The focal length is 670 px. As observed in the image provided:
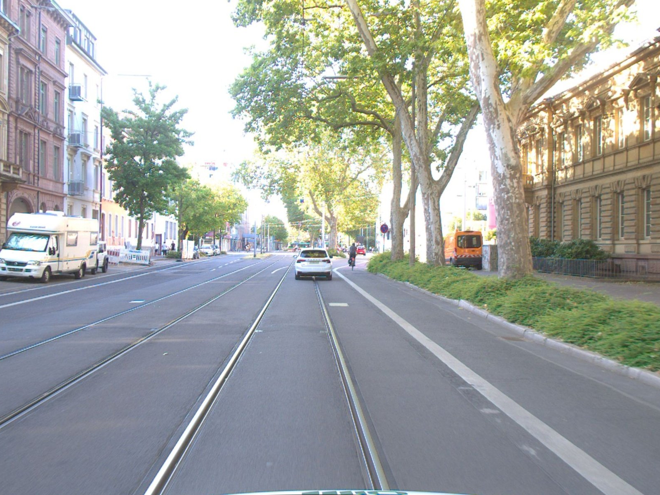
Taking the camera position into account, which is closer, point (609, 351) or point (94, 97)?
point (609, 351)

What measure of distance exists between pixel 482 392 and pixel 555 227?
3739 centimetres

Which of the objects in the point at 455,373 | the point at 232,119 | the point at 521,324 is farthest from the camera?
the point at 232,119

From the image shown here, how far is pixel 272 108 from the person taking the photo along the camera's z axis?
40715mm

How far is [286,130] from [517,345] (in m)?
31.9

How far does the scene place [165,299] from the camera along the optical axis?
60.6ft

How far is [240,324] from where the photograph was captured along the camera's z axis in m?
12.7

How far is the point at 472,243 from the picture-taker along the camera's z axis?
43.9 meters

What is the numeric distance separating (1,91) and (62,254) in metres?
12.9

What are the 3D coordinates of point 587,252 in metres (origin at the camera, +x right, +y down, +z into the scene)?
(13.19, 0.23, 34.36)

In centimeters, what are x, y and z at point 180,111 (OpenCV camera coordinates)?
(-1146, -995, 5089)

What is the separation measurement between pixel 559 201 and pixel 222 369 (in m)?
37.6

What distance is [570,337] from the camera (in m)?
10.8

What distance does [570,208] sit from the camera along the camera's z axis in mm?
40021

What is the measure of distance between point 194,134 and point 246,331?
42691 mm

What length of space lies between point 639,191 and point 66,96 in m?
38.1

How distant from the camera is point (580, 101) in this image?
126ft

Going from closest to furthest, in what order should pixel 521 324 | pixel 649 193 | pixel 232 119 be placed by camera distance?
pixel 521 324
pixel 649 193
pixel 232 119

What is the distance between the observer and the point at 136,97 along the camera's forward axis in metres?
52.3

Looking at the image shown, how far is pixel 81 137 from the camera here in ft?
160

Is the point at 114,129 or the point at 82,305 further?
the point at 114,129

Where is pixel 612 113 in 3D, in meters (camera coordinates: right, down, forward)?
(14.61, -6.60, 34.68)

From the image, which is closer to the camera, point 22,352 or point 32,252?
point 22,352
